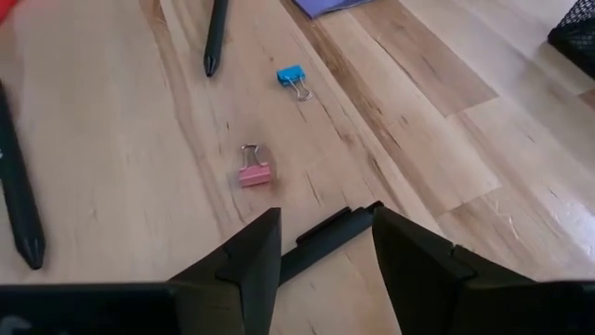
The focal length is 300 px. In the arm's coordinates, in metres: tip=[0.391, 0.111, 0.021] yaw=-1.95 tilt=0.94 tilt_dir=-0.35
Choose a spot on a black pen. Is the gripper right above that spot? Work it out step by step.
Black pen: pixel (325, 235)
Spot straight below the gripper: (330, 242)
Gap right in the picture ≈ -0.001 m
Gap up in the picture ≈ 0.003 m
Picture right, in the arm's axes = (cos(yaw), sin(yaw)) = (cos(-1.95), sin(-1.95)) = (-0.370, -0.929)
Picture up, in the arm's axes = (-sin(yaw), cos(yaw)) = (0.929, -0.370)
Move = gap right × picture right + gap up × picture up = -0.001 × (-0.370, -0.929) + 0.003 × (0.929, -0.370) = (0.003, 0.000) m
Target = tip + move = (0.391, 0.111) + (0.003, 0.000) = (0.394, 0.111) m
Distance to move = √(0.003² + 0.000²) = 0.003 m
Lined up (within 0.02 m)? 0.003 < 0.02, so yes
